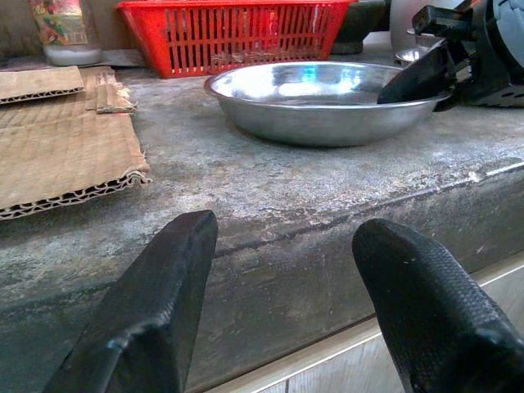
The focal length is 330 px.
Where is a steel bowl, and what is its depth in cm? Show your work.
Location: (299, 116)
Endpoints: (219, 103), (436, 103)
Size in pixels = 436 - 219 = 217 px
True size ≈ 12.9 cm
Depth = focal length * true size / size in pixels = 330 * 12.9 / 217 = 19.6 cm
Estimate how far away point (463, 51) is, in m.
0.196
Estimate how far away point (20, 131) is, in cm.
21.6
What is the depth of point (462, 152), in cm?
19.2
